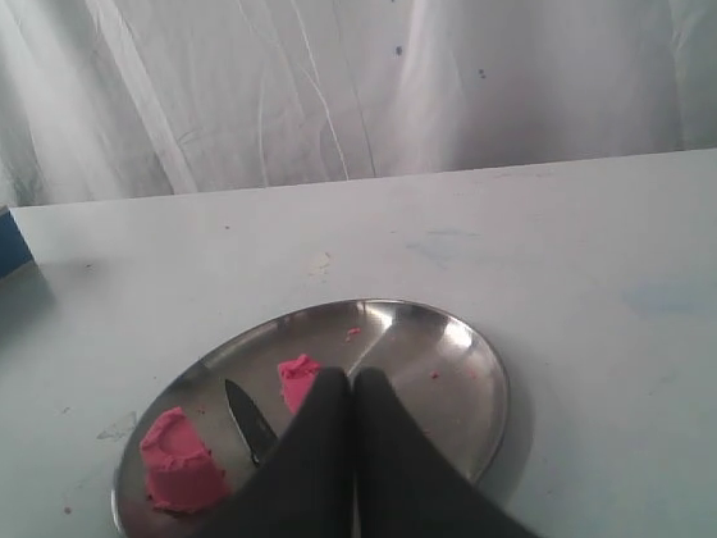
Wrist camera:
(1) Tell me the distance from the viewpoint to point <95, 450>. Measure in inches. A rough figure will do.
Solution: The depth is 19 in.
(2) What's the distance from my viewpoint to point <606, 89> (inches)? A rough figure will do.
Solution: Estimated at 29 in.
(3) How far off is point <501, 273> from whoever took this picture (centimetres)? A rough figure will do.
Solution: Its depth is about 57 cm.
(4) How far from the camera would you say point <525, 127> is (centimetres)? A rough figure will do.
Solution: Roughly 80 cm.
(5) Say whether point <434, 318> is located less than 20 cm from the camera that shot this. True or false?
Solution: False.
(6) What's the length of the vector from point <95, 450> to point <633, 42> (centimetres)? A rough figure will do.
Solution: Looks like 67 cm.
